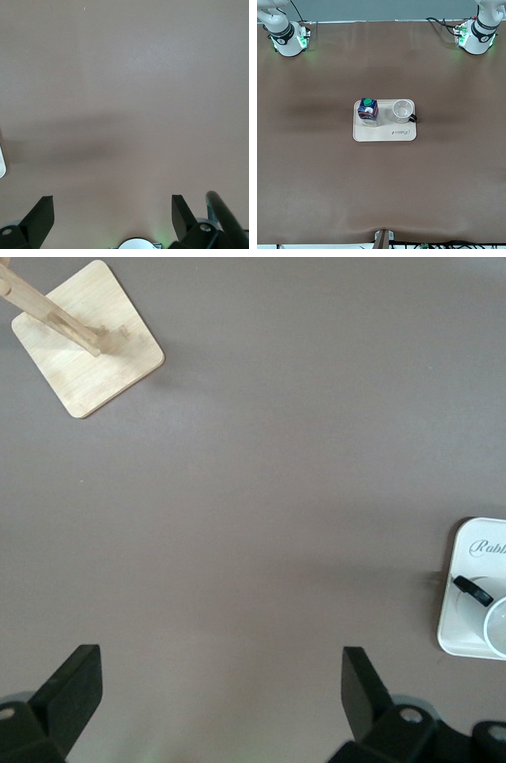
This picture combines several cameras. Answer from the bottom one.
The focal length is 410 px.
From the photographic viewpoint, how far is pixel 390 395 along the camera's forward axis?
0.59 metres

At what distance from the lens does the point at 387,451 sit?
60.5 cm

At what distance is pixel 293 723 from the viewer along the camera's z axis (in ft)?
2.18

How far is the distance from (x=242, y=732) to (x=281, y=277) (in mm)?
701

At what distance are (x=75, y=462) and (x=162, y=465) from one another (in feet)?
0.42

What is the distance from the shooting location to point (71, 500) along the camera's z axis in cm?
61.1

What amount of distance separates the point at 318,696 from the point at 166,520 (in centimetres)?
37.2

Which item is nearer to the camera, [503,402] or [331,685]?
[503,402]

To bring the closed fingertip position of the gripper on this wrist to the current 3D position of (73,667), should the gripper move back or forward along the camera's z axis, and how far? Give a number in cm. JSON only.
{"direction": "back", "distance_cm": 3.3}

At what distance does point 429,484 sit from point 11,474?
2.052 ft

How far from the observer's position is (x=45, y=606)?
0.63 m

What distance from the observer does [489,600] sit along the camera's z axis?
55.7cm

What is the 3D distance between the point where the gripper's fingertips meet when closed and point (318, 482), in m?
0.47

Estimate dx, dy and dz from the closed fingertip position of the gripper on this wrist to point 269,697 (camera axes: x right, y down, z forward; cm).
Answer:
(3.9, 24.1, 49.4)

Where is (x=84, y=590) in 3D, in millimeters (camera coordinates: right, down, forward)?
(-262, 126, 630)

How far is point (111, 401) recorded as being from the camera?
59.1 centimetres

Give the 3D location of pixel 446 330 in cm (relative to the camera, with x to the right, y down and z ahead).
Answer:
(27.5, -25.4, 58.3)

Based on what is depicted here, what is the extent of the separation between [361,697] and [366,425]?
529 mm

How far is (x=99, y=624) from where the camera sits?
0.64 metres

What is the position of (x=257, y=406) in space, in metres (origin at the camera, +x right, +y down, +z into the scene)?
(0.007, -0.149, 0.595)

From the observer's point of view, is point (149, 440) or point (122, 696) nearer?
point (149, 440)

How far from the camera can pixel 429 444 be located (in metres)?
0.60

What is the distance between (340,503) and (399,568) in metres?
0.14

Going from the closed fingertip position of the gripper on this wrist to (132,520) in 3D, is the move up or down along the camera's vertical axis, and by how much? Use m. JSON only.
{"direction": "up", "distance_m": 0.049}

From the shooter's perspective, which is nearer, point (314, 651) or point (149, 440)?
point (149, 440)
